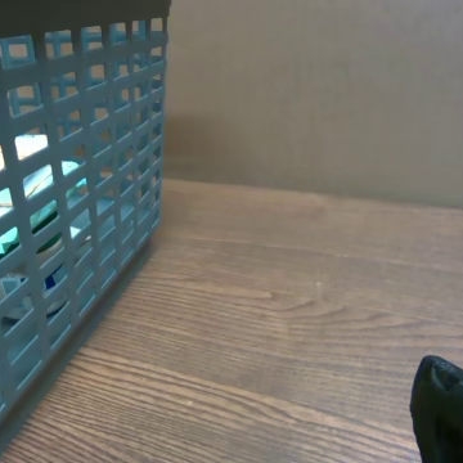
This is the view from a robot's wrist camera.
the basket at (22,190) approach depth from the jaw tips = 14 centimeters
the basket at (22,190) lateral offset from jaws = 9 centimeters to the left
